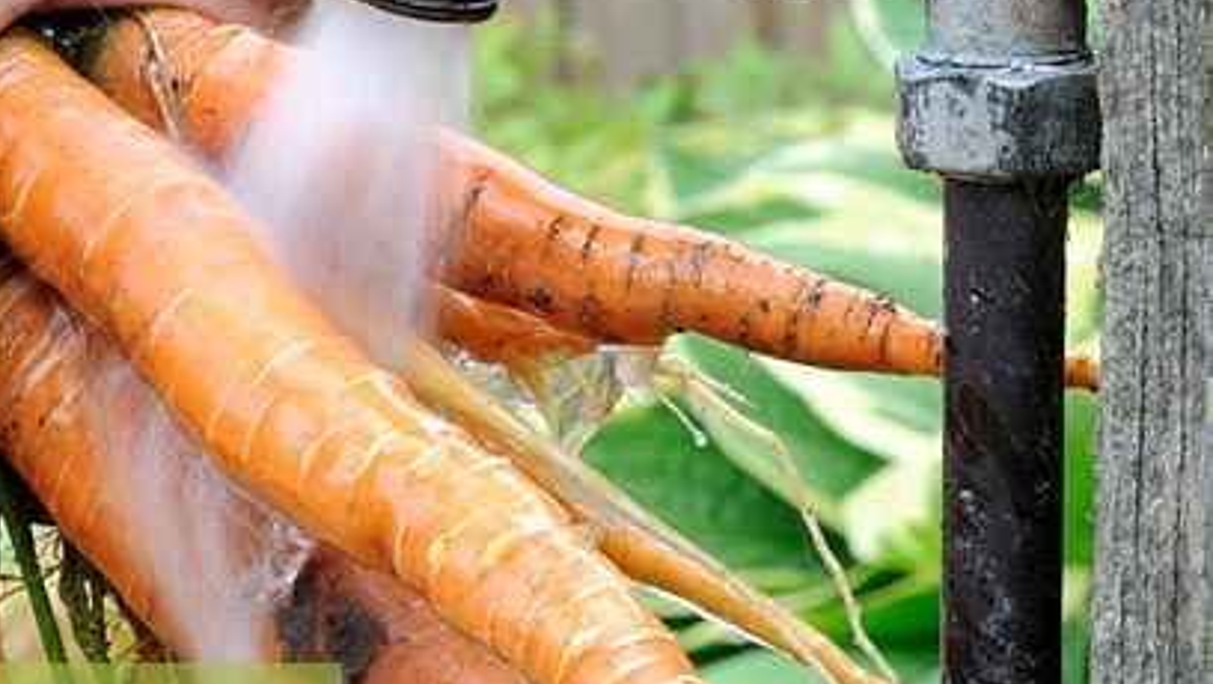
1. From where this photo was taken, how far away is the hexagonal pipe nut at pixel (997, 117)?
23.7 inches.
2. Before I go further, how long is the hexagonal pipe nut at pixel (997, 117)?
1.1 inches.
